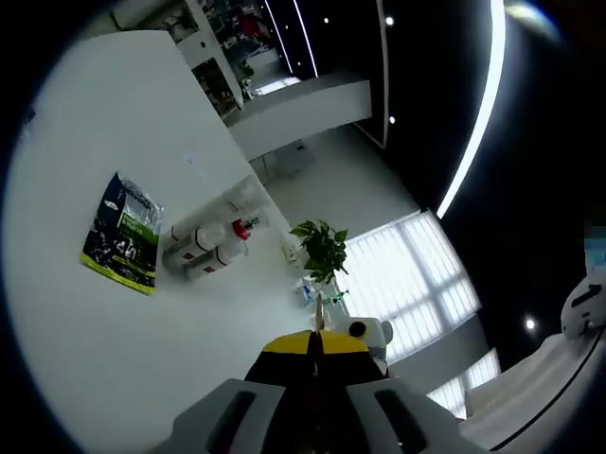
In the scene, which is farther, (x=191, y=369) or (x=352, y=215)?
(x=352, y=215)

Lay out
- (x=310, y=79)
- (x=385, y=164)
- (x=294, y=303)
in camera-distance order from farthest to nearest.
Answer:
(x=385, y=164), (x=310, y=79), (x=294, y=303)

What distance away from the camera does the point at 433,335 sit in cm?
196.1

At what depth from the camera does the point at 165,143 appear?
12.51 inches

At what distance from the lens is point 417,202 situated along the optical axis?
2.691 meters

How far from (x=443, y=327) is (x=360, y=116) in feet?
10.610

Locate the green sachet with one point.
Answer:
(123, 244)

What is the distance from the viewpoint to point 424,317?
2081mm

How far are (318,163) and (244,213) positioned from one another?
330.2 centimetres

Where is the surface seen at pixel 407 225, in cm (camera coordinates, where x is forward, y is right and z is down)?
(261.1, 135.4, -20.3)

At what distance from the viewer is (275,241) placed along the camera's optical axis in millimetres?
1050

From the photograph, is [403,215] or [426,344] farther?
[403,215]

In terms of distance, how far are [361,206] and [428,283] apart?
1439 mm

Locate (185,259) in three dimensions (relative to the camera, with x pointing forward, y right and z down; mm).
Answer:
(245, -183, 28)

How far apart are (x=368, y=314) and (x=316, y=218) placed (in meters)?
1.495

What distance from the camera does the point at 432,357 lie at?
1.847m

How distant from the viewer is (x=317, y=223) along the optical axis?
284.3 cm

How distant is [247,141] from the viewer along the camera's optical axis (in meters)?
2.487
